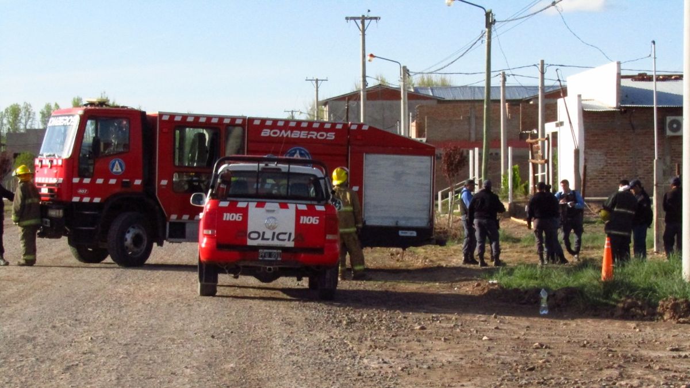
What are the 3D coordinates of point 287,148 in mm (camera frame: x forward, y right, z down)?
(17656, -1135, -901)

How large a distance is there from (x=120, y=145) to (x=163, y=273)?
9.23 feet

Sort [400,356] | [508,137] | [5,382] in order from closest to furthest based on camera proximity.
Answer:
[5,382] → [400,356] → [508,137]

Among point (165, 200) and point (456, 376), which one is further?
point (165, 200)

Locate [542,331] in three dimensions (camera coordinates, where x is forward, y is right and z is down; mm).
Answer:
(10266, 2278, 1592)

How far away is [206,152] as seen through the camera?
17.3 meters

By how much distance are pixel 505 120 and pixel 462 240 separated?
16383mm

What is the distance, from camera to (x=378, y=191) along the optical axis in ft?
57.8

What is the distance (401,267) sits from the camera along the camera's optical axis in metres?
18.3

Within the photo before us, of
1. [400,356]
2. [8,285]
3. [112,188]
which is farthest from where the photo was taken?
[112,188]

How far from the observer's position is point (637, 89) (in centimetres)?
3238

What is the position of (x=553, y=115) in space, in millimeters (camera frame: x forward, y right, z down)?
(62188, 14562, -5503)

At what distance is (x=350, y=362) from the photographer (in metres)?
8.19

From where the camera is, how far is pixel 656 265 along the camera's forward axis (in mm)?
13156

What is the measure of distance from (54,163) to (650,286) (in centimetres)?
1090

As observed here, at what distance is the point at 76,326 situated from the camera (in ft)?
32.3

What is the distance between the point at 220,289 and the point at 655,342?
255 inches

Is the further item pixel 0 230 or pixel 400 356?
pixel 0 230

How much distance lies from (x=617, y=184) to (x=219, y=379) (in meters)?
26.2

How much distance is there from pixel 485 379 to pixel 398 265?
36.6 ft

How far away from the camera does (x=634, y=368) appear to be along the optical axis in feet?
26.5

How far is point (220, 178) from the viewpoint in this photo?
12727mm
